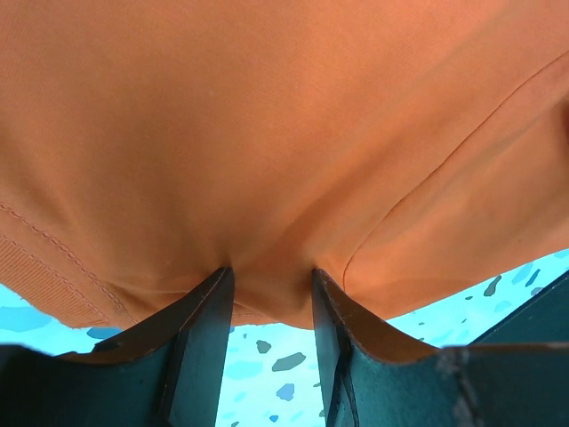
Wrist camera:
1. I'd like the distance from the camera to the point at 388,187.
About 0.14 metres from the camera.
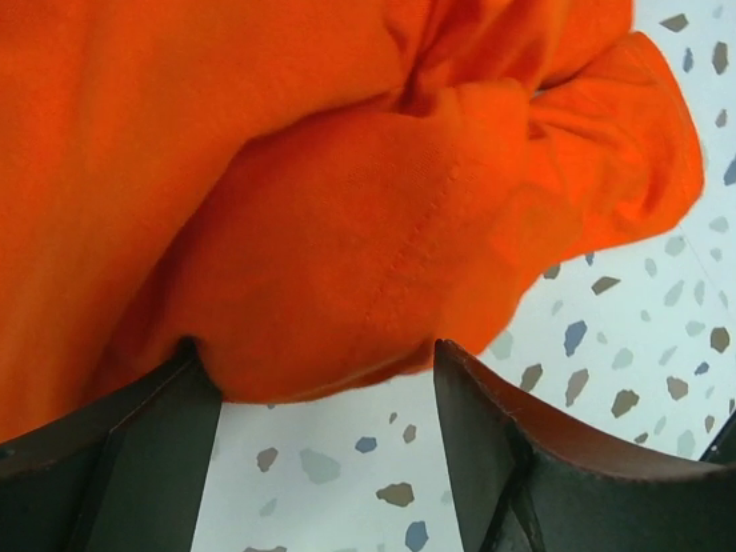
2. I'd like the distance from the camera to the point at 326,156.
About 0.12 metres from the camera.
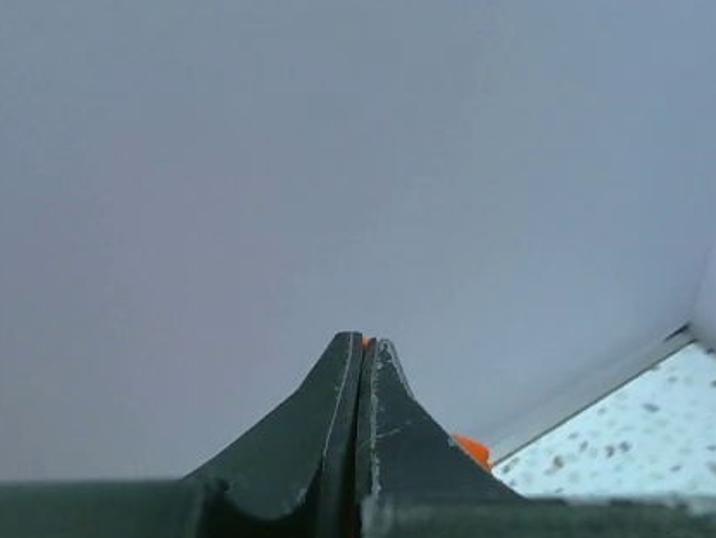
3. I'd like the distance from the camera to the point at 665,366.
About 0.99 metres from the camera.
